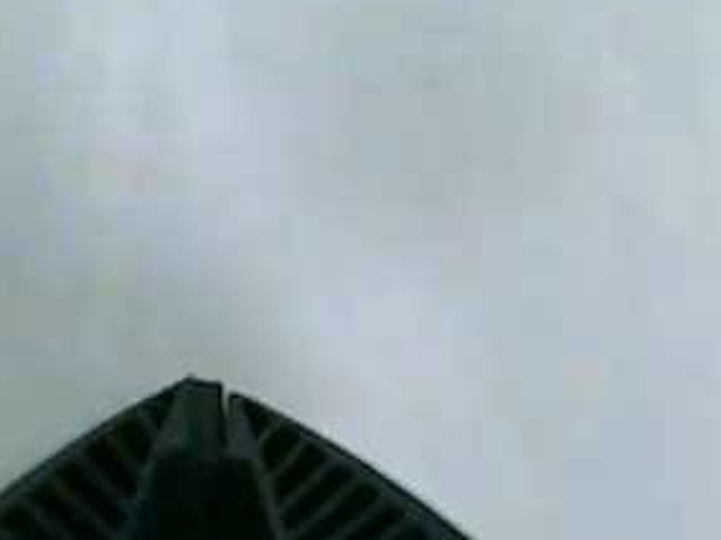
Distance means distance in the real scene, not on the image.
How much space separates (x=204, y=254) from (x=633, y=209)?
0.161 feet

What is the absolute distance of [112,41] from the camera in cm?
13.4

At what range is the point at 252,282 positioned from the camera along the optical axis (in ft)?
0.44

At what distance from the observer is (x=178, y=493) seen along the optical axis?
0.12 m

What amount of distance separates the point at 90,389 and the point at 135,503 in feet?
0.11

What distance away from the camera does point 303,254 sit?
0.439 feet

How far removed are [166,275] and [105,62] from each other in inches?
1.04

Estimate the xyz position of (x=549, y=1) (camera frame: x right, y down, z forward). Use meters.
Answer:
(0.021, -0.030, 0.128)

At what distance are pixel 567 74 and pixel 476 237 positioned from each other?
0.067 ft

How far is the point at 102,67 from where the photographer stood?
134 millimetres

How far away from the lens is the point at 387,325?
0.13m

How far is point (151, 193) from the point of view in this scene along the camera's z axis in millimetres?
135

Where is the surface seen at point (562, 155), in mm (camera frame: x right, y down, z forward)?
(22, -13, 129)

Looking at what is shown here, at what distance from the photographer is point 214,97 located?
5.25 inches

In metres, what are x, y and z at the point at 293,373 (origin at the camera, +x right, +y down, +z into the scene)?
(-0.008, 0.012, 0.135)

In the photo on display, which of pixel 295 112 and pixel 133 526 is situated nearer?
pixel 133 526

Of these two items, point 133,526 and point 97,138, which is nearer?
point 133,526

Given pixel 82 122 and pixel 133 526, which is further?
pixel 82 122

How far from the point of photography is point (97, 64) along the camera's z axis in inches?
5.29

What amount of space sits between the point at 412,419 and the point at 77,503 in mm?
43

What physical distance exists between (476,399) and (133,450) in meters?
0.04
